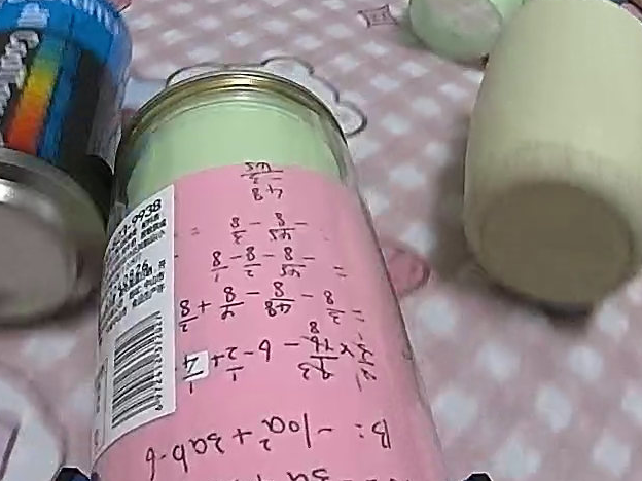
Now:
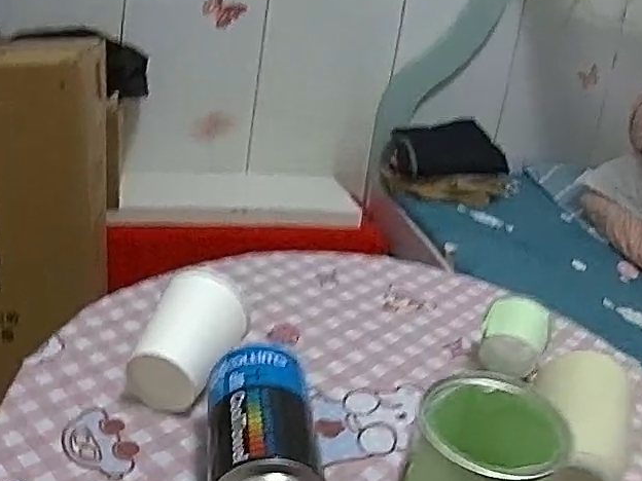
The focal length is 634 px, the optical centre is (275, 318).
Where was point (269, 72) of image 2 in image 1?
out of view
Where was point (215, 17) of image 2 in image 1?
out of view
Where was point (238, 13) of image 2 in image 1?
out of view
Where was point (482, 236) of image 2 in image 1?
out of view
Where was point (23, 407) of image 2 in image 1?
out of view
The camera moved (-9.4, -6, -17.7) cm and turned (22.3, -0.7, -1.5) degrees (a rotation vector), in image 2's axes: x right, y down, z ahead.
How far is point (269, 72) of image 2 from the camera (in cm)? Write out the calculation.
Same point in image 1: out of view, so can't triangulate
Depth by eye ≈ 173.0 cm
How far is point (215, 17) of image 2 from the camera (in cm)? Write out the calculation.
Same point in image 1: out of view, so can't triangulate
Depth by eye ≈ 162.0 cm
